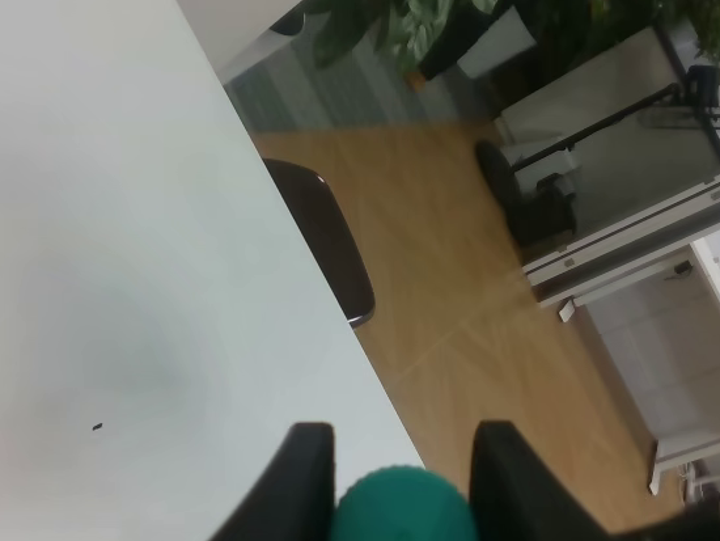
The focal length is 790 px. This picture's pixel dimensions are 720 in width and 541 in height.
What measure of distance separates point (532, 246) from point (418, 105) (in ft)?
3.604

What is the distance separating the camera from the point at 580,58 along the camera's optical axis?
13.132 ft

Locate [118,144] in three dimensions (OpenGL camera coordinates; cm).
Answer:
(-13.9, 7.2, -46.4)

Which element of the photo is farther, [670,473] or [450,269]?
[670,473]

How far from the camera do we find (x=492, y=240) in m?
3.386

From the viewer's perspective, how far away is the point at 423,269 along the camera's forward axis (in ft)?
8.855

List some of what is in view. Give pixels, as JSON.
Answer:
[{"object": "teal cap", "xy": [403, 532]}]

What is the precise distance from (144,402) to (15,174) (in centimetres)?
12.7

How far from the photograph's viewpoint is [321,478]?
0.344 feet

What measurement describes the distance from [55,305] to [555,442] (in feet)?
9.324

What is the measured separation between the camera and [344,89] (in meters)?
2.751

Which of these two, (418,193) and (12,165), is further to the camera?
(418,193)

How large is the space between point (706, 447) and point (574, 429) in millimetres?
1267

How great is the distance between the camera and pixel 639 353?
415.1 cm

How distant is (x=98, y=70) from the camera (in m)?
0.480

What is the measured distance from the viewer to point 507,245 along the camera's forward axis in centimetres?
350.7

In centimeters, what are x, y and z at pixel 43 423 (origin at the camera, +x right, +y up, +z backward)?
(-13.8, -6.7, -35.2)

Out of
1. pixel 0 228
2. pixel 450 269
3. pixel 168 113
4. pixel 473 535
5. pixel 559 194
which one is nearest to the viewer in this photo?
pixel 473 535
